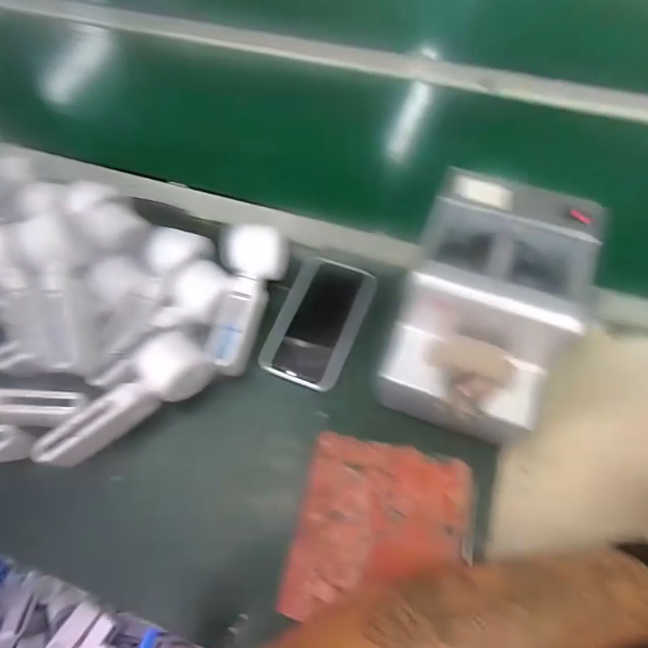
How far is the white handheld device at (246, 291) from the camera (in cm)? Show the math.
Endpoints: (259, 225), (234, 376)
Real span ≈ 16.3 cm
Apparent span = √((259 − 234)² + (376 − 225)²) = 153 px
Focal length ≈ 440 px
Depth = focal length × real span ÷ apparent span = 440 × 16.3 ÷ 153 = 46.9 cm
